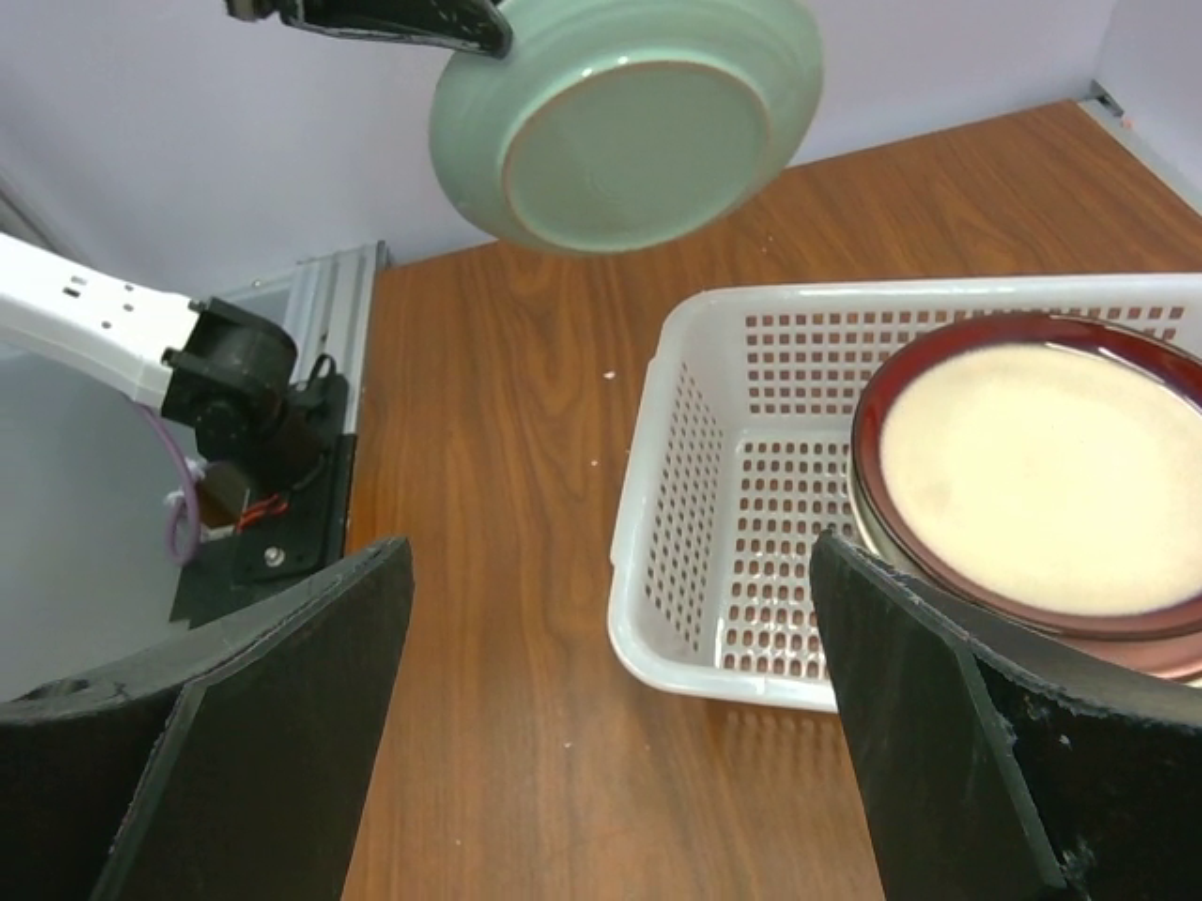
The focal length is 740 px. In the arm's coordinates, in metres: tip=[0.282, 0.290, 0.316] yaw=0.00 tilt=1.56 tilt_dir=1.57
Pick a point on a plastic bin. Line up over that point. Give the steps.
Plastic bin: pixel (757, 374)
Spot straight below the gripper: (721, 859)
Error right in the image ≈ 0.054 m
Error up in the image ≈ 0.287 m
Image right, in the arm's axes = (cos(yaw), sin(yaw)) = (cos(0.00), sin(0.00)) = (1.000, 0.000)
Image up, in the arm's axes = (-sin(yaw), cos(yaw)) = (0.000, 1.000)
Move = error right × image right + error up × image up = 0.054 × (1.000, 0.000) + 0.287 × (0.000, 1.000) = (0.054, 0.287) m
Goal = tip + move = (0.282, 0.290) + (0.054, 0.287) = (0.336, 0.577) m
Distance to move = √(0.054² + 0.287²) = 0.292 m
Lined up before the move (within 0.02 m)? 0.292 ≥ 0.02, so no
